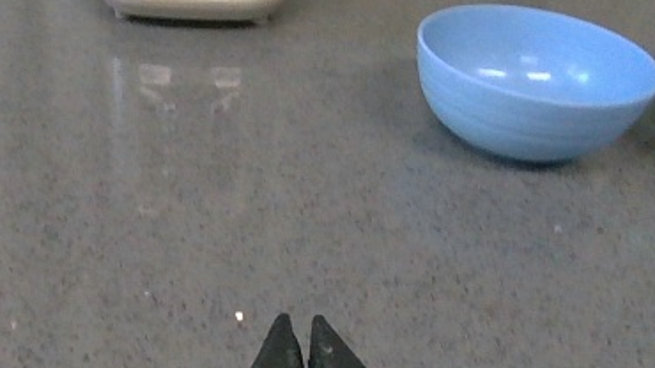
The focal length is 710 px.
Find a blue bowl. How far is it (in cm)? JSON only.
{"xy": [539, 80], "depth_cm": 44.9}
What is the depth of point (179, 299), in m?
0.30
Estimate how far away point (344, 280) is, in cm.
31.6
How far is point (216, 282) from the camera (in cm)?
31.2
